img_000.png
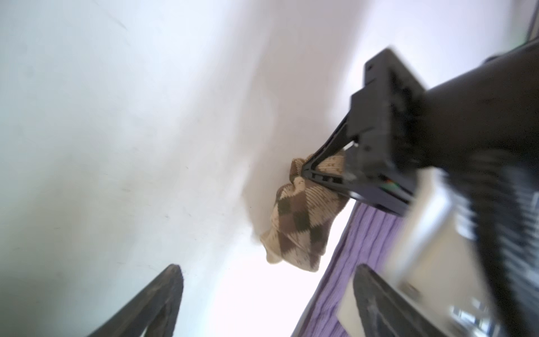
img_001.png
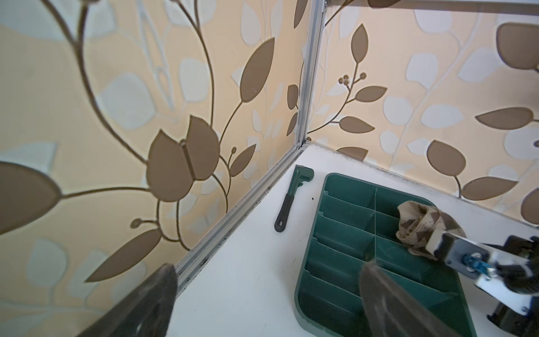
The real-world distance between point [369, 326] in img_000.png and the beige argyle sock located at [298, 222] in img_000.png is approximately 7.4 cm.
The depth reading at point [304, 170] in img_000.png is 16.9 cm.
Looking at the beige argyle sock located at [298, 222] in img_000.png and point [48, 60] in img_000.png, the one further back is point [48, 60] in img_000.png.
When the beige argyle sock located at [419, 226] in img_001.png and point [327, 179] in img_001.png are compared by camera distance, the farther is point [327, 179] in img_001.png.
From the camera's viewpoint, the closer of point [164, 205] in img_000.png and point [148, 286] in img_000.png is point [148, 286] in img_000.png.
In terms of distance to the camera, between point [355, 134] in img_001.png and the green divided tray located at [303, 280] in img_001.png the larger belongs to point [355, 134] in img_001.png.
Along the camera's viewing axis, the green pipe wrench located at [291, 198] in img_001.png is 50.0 cm out.
